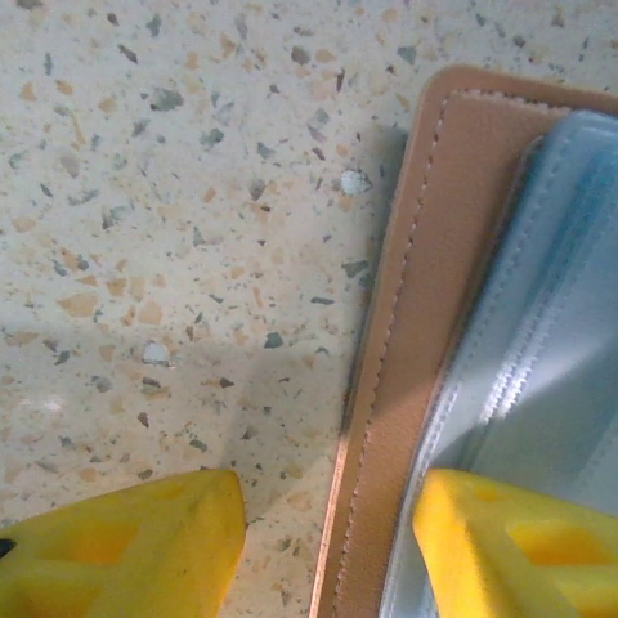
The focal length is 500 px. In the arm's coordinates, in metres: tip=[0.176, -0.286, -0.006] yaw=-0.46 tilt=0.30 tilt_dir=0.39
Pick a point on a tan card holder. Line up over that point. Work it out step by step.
Tan card holder: pixel (403, 322)
Spot straight below the gripper: (327, 492)
Offset right in the image ≈ 0.010 m
Offset up in the image ≈ 0.035 m
Image right, in the arm's axes = (cos(yaw), sin(yaw)) = (cos(-0.46), sin(-0.46)) = (0.896, -0.444)
Image up, in the arm's axes = (-sin(yaw), cos(yaw)) = (0.444, 0.896)
Move = offset right × image right + offset up × image up = 0.010 × (0.896, -0.444) + 0.035 × (0.444, 0.896) = (0.025, 0.027) m
New position = tip + move = (0.176, -0.286) + (0.025, 0.027) = (0.201, -0.259) m
Distance to move = √(0.025² + 0.027²) = 0.037 m
Lined up before moving (within 0.02 m)? 0.037 ≥ 0.02, so no
